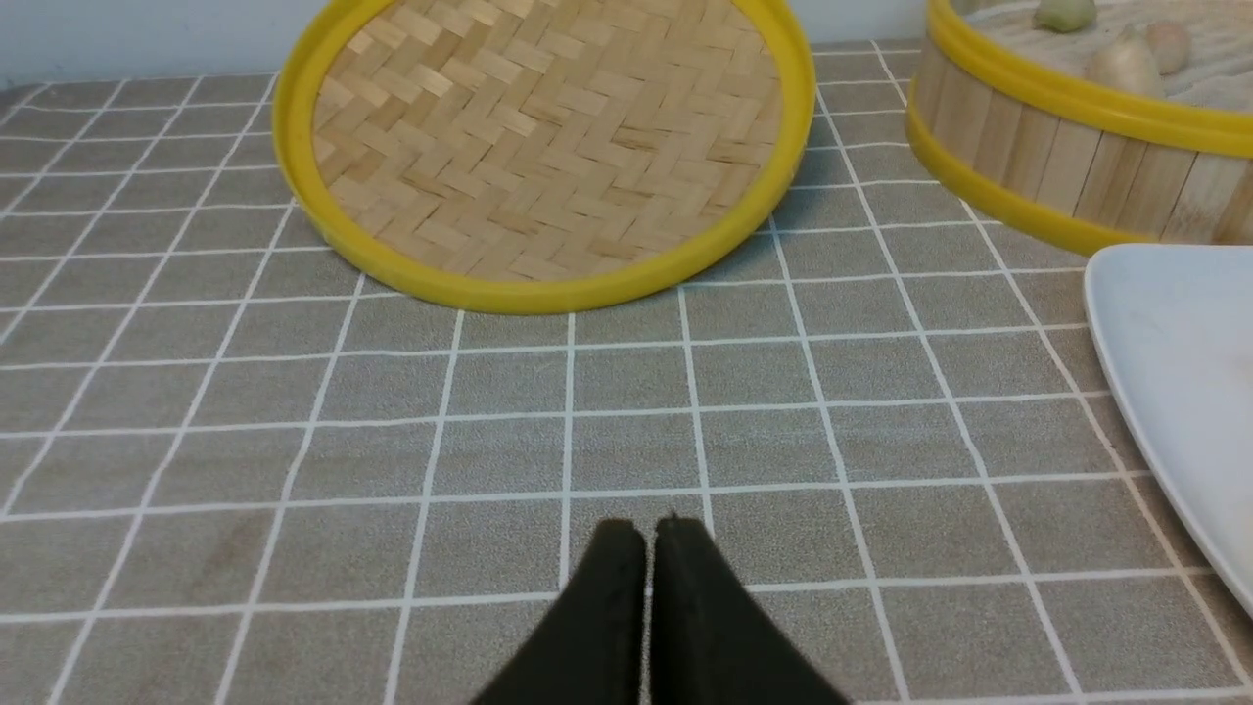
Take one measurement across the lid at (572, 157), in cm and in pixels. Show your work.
Actual size: about 23.9 cm
Endpoints: (277, 157), (801, 157)
Size in pixels = 801 - 277 = 524 px
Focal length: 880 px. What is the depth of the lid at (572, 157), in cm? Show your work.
Distance = focal length * actual size / size in pixels = 880 * 23.9 / 524 = 40.1 cm
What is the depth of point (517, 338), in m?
0.36
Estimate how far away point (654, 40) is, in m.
0.47
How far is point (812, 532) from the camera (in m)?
0.28
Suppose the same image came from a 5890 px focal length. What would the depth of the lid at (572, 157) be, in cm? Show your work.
Distance = focal length * actual size / size in pixels = 5890 * 23.9 / 524 = 268.6 cm
